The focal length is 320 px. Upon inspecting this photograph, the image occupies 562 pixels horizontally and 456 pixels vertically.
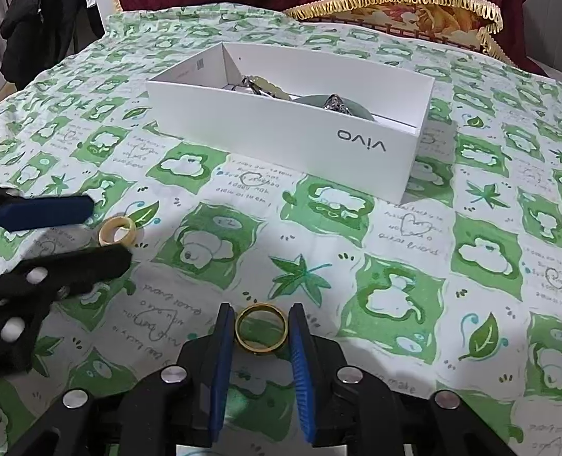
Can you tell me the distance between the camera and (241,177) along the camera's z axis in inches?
7.30

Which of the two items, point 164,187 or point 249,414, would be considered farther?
point 164,187

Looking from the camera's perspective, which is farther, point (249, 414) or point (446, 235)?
point (446, 235)

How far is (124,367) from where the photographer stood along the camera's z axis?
112 mm

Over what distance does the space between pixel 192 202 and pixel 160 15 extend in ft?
1.698

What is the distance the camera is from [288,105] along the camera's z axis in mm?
158

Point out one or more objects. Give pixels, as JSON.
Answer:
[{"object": "gold ring", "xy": [261, 329]}]

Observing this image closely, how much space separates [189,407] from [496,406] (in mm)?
118

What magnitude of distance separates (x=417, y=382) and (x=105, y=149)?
0.250 metres

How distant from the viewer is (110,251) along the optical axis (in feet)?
0.447

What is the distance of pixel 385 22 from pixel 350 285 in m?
0.466

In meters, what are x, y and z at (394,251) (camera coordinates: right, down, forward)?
(0.055, 0.011, 0.149)

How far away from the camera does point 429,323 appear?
123mm

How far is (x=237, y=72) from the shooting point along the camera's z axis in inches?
10.49

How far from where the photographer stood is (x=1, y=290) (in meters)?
0.076

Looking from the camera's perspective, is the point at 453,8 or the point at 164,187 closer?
the point at 164,187

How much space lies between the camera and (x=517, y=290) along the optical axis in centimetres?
12.8

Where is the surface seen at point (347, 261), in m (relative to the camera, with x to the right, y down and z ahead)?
(0.031, 0.016, 0.146)
